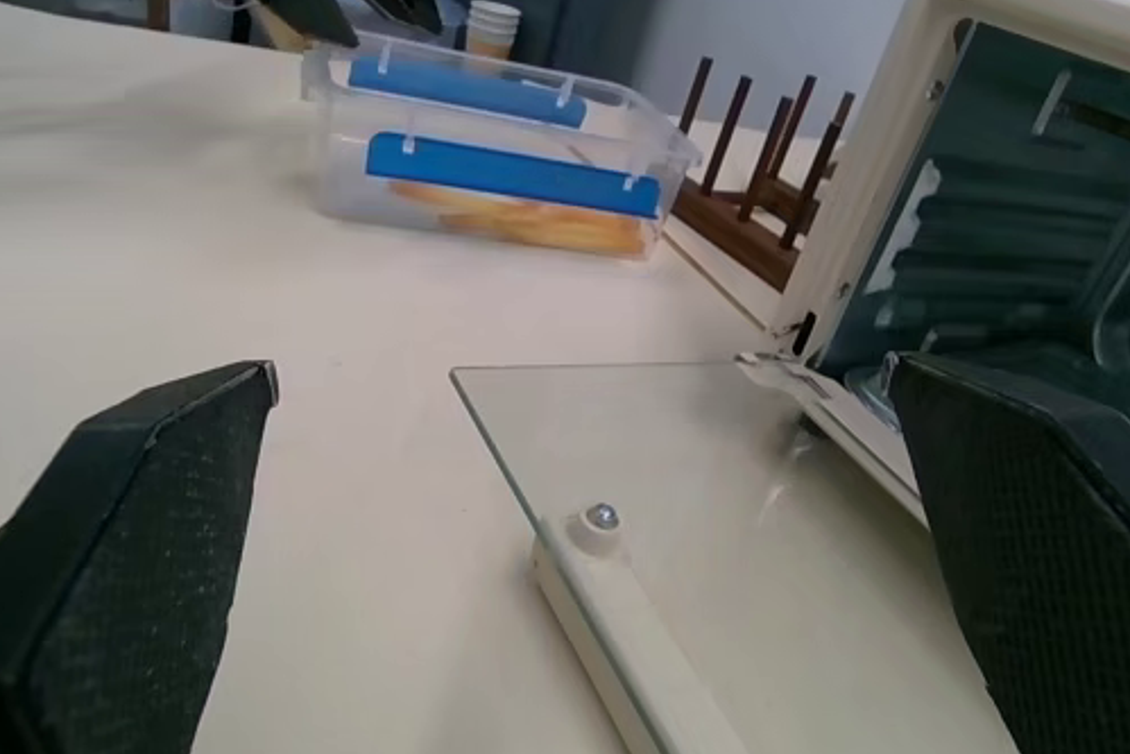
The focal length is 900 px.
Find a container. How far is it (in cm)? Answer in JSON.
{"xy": [456, 143], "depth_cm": 41.5}
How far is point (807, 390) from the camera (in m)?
0.326
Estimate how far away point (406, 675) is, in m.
0.219
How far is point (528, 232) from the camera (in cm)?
45.7
